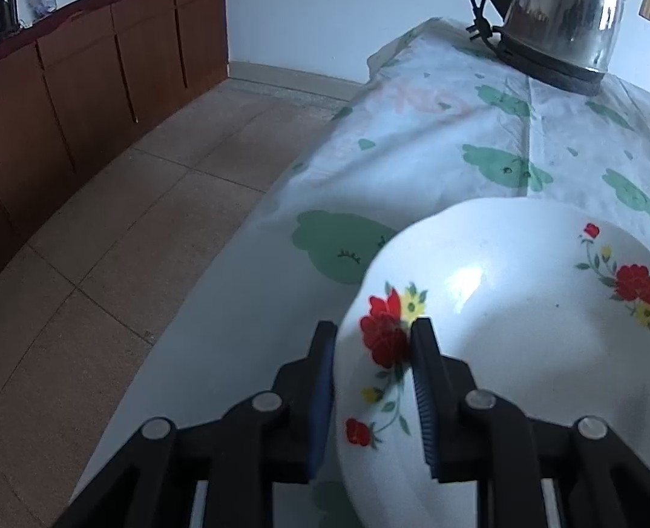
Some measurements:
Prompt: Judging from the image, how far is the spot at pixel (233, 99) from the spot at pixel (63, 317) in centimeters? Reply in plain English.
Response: Straight line: 146.6cm.

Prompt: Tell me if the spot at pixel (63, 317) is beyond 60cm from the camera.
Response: Yes.

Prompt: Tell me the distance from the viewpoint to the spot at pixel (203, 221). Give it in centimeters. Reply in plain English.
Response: I'd estimate 131.4cm.

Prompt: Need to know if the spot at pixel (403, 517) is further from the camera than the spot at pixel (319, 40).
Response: No.

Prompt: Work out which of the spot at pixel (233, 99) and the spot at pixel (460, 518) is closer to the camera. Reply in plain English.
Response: The spot at pixel (460, 518).

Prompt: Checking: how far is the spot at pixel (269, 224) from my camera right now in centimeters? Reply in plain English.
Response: 18.4cm from the camera.

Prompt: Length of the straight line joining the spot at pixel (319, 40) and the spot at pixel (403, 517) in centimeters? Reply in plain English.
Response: I get 206.9cm.

